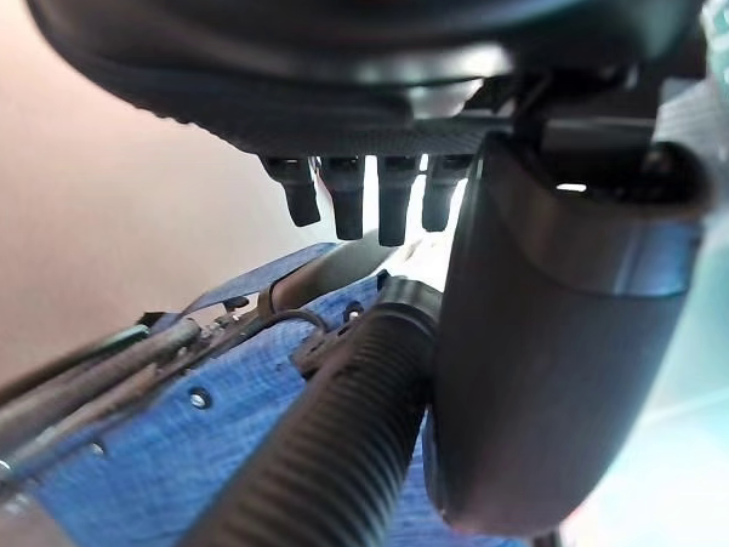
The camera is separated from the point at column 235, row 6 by 5 cm.
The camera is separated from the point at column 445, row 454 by 7 cm.
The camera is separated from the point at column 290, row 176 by 15 cm.
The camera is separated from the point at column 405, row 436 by 7 cm.
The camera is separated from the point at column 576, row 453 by 6 cm.
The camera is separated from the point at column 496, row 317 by 5 cm.
